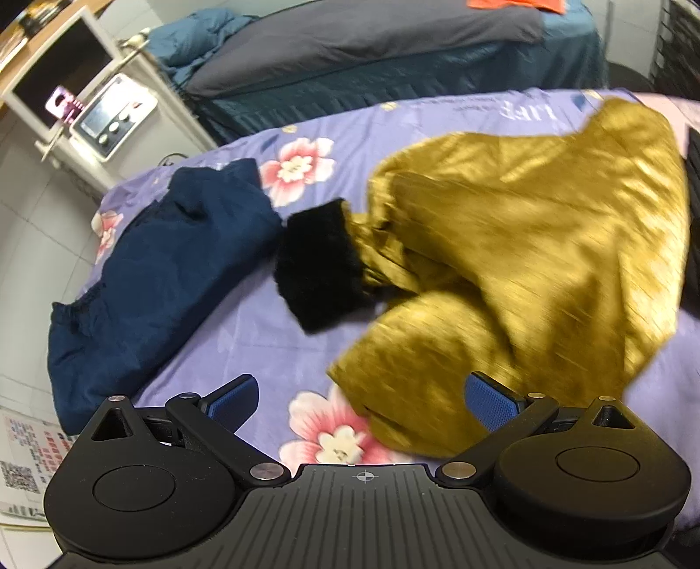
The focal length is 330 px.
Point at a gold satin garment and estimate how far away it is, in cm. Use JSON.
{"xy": [525, 244], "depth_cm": 21.0}
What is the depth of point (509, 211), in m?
0.226
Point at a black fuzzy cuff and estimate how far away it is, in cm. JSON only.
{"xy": [316, 267], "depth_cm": 36.9}
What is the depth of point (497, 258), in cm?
21.6
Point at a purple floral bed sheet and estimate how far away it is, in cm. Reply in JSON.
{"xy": [245, 342], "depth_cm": 43.9}
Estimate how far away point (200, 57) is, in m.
1.101
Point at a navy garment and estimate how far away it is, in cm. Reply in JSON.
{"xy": [166, 280], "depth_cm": 44.8}
